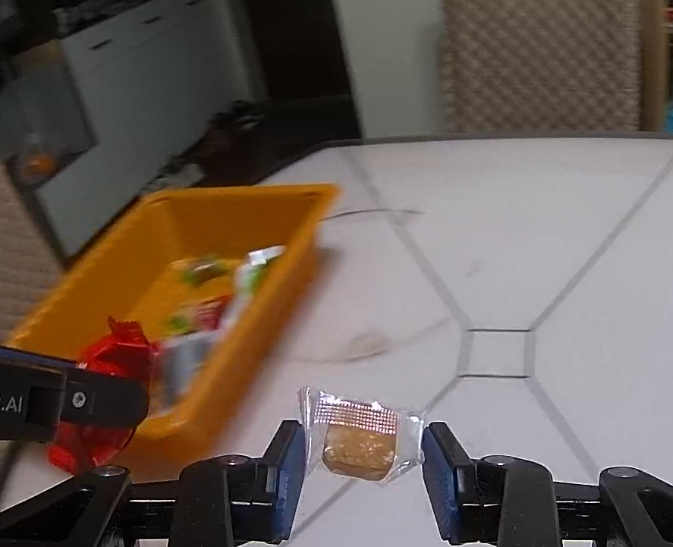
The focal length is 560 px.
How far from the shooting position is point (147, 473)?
355 mm

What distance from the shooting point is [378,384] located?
38.0cm

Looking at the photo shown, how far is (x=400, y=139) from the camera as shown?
2.331 feet

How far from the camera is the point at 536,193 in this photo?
53.9 centimetres

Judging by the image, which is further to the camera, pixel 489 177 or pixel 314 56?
pixel 314 56

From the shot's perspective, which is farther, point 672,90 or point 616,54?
point 672,90

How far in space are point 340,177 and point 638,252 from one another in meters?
0.346

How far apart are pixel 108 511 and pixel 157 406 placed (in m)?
0.323

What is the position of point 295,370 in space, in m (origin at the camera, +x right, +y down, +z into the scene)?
(-0.030, 0.071, 0.410)

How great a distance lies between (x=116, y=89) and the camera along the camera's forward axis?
2.348 metres

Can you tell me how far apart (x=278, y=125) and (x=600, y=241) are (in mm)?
2812

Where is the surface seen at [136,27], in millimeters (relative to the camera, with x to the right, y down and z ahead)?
(-964, -1177, 2416)

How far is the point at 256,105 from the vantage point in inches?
130.29

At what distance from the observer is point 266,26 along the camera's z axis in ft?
10.200

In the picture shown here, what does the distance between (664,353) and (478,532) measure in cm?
31.4

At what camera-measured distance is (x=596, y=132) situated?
628 mm

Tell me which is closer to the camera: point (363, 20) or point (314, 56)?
point (363, 20)

